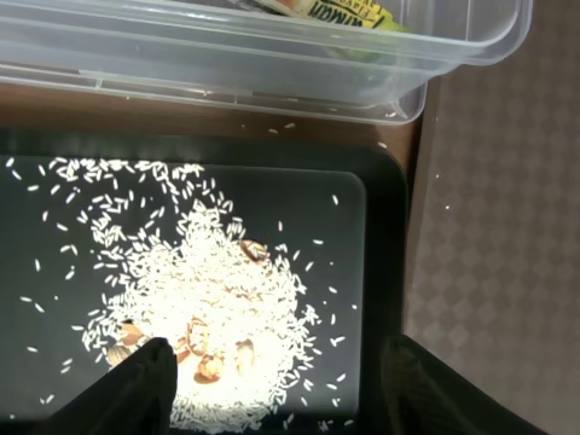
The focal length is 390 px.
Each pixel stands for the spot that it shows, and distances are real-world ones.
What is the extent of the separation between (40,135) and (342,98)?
176mm

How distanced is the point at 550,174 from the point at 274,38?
8.85 inches

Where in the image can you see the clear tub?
(187, 54)

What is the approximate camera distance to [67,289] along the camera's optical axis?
23.0 centimetres

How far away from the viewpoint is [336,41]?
153 mm

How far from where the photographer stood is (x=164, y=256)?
0.780ft

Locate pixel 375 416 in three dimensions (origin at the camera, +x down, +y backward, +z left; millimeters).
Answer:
(126, -249, -54)

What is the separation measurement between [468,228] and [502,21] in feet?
0.461

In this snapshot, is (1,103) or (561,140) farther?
(561,140)

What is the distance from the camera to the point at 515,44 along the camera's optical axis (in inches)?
6.25

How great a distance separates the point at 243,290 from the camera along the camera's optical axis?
0.795ft

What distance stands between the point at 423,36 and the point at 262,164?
0.122 m

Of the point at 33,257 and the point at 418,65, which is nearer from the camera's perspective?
the point at 418,65

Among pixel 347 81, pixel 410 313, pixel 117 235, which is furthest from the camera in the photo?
pixel 410 313

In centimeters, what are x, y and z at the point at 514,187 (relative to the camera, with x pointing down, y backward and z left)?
(-2.0, -27.1, -15.2)

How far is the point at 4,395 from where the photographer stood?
22.5 cm

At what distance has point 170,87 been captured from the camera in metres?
0.237

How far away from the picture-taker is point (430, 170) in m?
0.262
